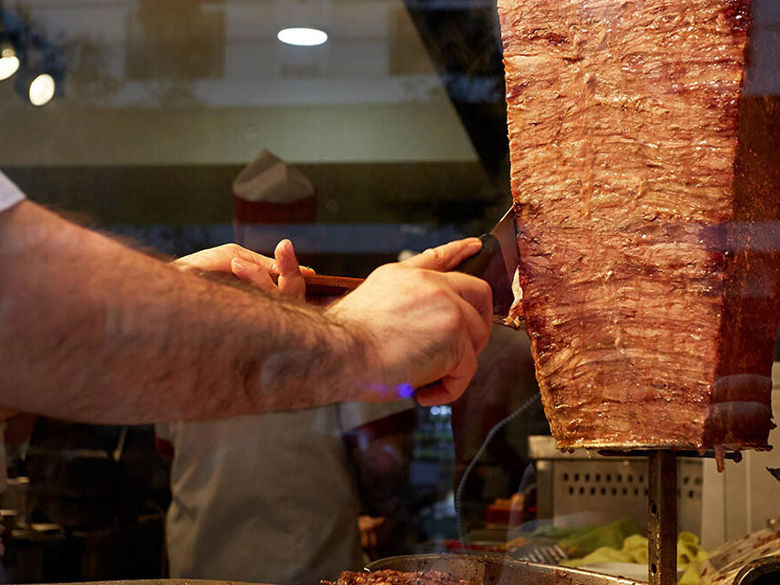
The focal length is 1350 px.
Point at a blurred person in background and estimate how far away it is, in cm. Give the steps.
Pixel: (279, 457)
Endpoints: (279, 160), (279, 581)
Size in pixels = 581 - 160 = 421 px
Real size ≈ 92.0 cm
Distance = focal length · real size / size in pixels = 1350 · 92.0 / 421 = 295.0 cm
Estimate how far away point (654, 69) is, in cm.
170.5
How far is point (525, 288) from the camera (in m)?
1.780
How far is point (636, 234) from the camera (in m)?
1.712
